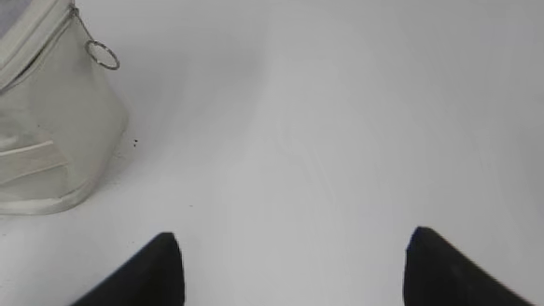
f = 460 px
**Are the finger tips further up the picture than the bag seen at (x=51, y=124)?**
No.

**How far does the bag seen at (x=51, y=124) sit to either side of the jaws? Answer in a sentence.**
The side-to-side move that centers the gripper on the bag seen at (x=51, y=124) is 17.3 cm left.

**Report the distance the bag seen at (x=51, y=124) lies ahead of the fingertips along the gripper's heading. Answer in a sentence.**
Looking down the gripper's axis, the fingertips are behind the bag seen at (x=51, y=124) by 22.4 cm.

